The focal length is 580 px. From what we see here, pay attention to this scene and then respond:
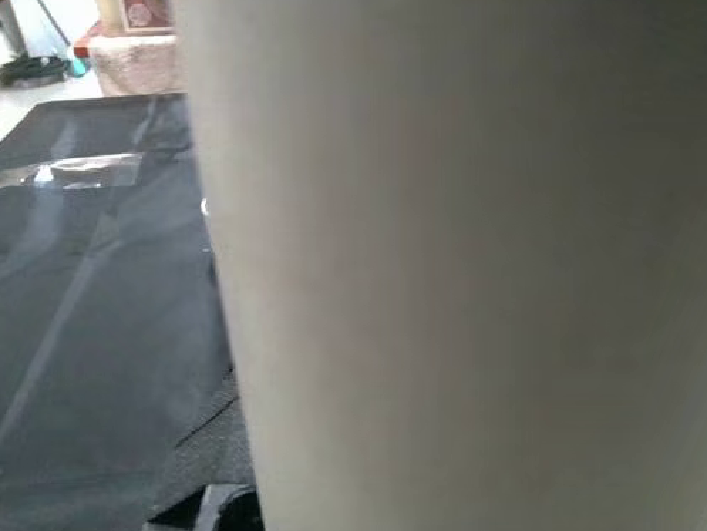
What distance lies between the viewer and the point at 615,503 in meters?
0.05

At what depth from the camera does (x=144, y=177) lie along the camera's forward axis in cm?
52.8

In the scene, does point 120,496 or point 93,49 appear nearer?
point 120,496

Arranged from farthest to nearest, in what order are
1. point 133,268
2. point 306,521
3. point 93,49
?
point 93,49 → point 133,268 → point 306,521

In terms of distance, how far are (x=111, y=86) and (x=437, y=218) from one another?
43.81 inches

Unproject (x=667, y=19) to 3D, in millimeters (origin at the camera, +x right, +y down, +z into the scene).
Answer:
(20, -16, 35)

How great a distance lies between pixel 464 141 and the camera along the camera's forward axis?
1.58 inches

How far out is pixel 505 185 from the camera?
0.133ft

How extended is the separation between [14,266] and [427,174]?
45.0cm

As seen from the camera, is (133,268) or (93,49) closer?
(133,268)

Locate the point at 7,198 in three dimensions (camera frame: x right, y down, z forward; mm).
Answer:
(-301, -59, 506)

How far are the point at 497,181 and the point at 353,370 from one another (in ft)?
0.07

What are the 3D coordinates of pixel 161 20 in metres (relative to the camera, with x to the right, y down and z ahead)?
(-0.344, -0.440, 1.023)

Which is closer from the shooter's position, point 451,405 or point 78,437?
point 451,405

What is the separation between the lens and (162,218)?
46.5 cm

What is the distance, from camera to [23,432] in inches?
11.71

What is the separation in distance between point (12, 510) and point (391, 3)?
300 millimetres

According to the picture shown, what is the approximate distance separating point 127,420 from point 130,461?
0.03 m

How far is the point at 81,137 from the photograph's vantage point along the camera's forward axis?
61.5cm

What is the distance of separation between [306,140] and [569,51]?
1.9 centimetres

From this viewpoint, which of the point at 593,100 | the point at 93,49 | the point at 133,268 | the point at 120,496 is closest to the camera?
the point at 593,100

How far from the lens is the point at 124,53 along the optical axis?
3.273ft

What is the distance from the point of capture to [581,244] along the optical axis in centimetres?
4.1
